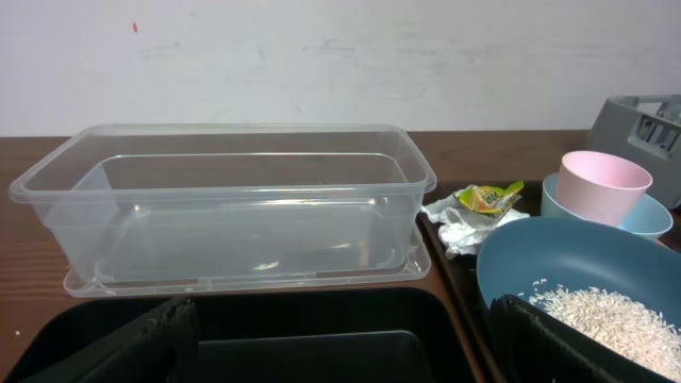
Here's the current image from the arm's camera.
Query: Does the black tray at column 266, row 318 sit on the left-hand side of the gripper in this picture?
Result: yes
Query: wrist cam: the black tray at column 266, row 318 above or below the jaws' center line, how far
Result: 125 mm down
Query: I need the approach-axis distance from the fingertips to the black tray at column 266, row 318.
Result: 118 mm
